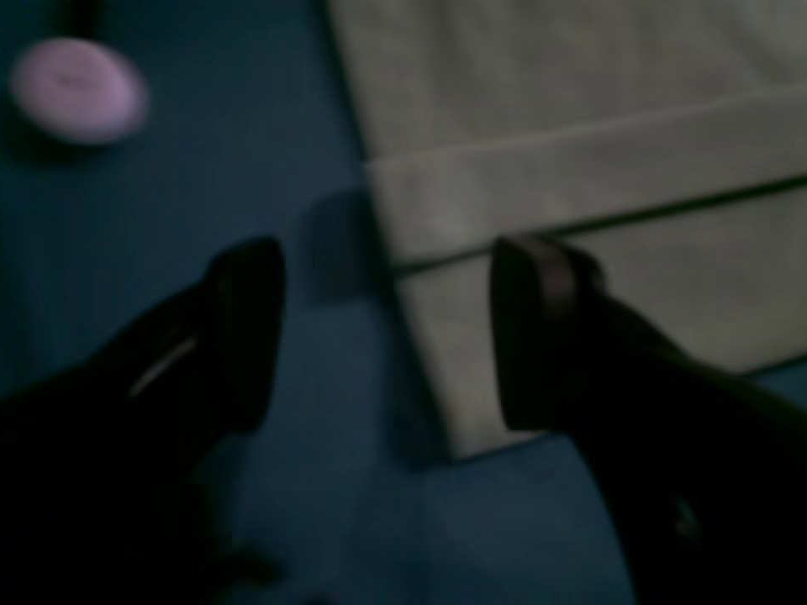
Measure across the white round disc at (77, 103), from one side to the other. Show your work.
True span ≈ 3.6 cm
Edge pixels: (72, 143), (87, 40)
Apparent span = √((87 - 72)² + (143 - 40)²) = 104 px
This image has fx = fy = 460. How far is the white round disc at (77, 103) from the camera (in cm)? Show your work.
Depth = focal length · true span / apparent span = 460 · 3.6 / 104 = 15.9 cm
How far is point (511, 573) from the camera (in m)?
0.17
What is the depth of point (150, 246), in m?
0.17
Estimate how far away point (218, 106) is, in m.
0.18
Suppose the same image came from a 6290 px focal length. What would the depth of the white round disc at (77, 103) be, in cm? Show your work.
Depth = focal length · true span / apparent span = 6290 · 3.6 / 104 = 217.7 cm
